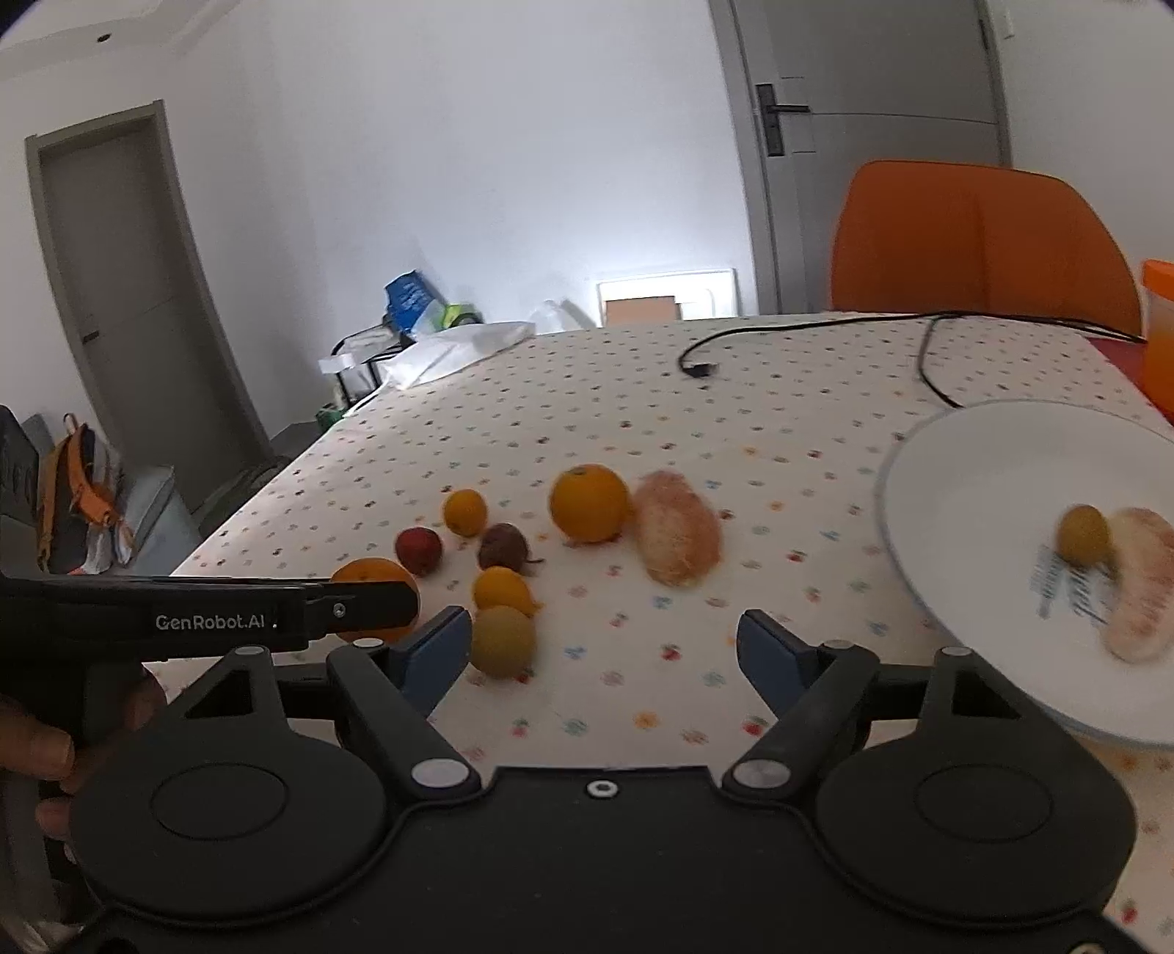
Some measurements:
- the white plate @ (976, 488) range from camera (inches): 8.2
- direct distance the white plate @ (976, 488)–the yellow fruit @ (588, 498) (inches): 7.2
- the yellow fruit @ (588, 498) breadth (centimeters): 3.8
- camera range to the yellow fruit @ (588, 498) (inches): 9.9
